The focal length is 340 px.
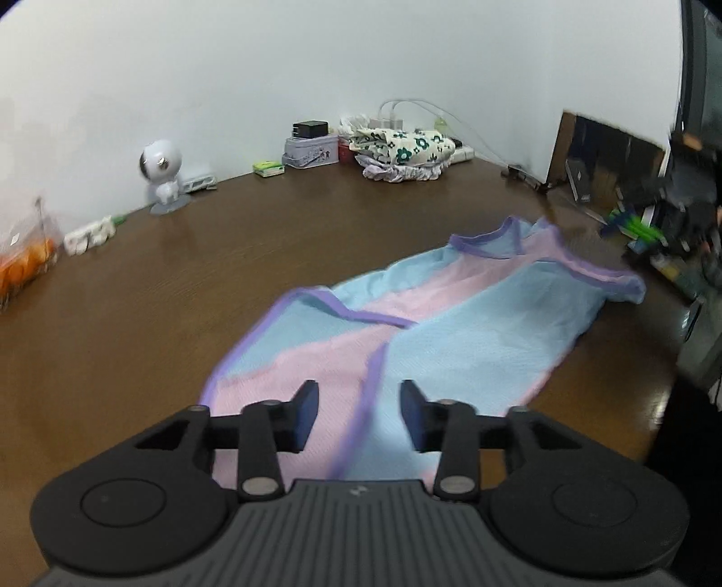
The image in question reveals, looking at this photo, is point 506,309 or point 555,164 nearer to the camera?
point 506,309

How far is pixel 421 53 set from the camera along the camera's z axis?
73.0 cm

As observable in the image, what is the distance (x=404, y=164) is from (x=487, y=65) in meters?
0.70

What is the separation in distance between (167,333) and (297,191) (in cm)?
36.7

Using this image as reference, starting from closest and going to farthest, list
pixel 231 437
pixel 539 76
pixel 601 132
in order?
pixel 231 437 < pixel 601 132 < pixel 539 76

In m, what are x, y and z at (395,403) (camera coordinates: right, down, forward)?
(0.026, 0.070, 0.227)

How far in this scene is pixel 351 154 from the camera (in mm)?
688

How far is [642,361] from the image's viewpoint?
0.24m

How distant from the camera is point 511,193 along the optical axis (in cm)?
57.7

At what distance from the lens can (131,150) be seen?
1.650 ft

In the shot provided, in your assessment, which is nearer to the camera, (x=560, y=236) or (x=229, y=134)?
(x=560, y=236)

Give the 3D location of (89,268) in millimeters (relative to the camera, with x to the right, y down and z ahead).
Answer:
(-408, -53, 385)

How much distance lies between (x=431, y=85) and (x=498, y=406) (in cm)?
92.1

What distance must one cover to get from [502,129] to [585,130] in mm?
328

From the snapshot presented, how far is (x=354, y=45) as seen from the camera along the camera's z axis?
633 mm

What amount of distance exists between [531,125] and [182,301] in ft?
4.75

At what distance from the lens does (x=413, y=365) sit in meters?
0.25

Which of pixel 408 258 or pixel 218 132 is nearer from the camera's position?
pixel 408 258

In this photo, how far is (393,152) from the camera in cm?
54.9

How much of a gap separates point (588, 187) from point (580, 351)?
42.0 cm

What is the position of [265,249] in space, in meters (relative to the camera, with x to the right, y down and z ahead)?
(-0.115, -0.066, 0.400)

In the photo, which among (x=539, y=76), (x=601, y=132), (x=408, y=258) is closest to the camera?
(x=408, y=258)

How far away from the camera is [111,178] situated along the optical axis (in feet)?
1.65
